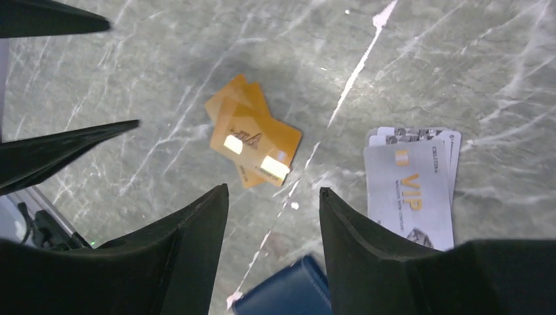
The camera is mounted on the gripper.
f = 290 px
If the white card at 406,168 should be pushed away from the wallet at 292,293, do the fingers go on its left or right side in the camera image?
Left
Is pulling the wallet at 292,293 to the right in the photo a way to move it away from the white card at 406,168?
No
